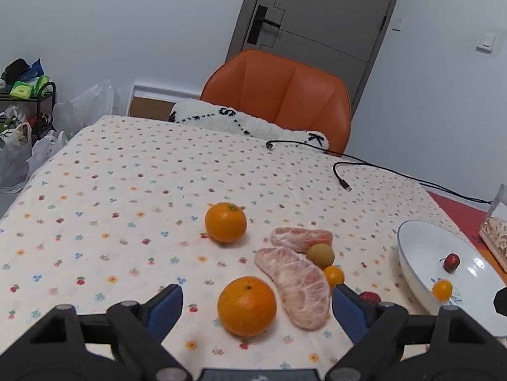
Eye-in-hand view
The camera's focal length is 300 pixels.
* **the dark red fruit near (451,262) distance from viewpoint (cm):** 33.2
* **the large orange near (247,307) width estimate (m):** 0.040
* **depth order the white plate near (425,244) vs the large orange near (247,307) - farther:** white plate
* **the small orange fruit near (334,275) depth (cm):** 25.6
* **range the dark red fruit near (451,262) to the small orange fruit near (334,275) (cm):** 20.5
